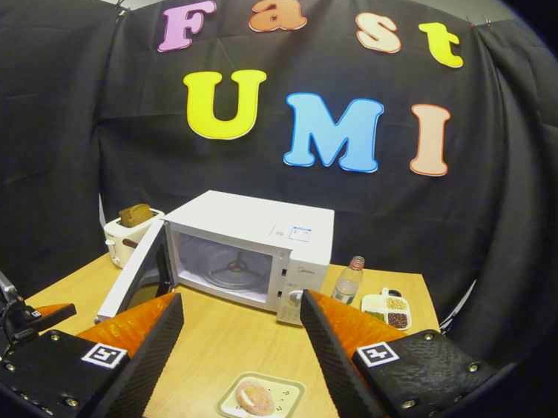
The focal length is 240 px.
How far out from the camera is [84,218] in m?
0.839

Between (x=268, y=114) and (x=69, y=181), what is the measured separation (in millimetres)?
957

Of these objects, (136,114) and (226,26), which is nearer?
(226,26)

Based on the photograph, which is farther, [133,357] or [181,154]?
[181,154]

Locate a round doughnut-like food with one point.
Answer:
(255, 397)

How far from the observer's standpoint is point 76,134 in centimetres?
73.8

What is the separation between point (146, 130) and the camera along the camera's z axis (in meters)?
0.857

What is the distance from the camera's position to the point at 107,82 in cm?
74.5

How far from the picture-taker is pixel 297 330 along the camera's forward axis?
0.513 m

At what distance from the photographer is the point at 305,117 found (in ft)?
2.563

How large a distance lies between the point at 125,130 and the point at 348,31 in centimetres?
104.9

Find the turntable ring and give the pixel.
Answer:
(234, 269)

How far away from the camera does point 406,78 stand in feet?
2.176

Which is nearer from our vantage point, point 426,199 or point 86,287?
point 86,287

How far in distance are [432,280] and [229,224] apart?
94.2 cm

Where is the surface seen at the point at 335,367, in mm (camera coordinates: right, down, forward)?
(28, 79, 81)

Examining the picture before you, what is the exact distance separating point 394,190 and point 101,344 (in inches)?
35.71

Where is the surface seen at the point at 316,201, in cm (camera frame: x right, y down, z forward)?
(14.0, -2.9, 87.8)

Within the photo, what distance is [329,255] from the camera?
1.493ft
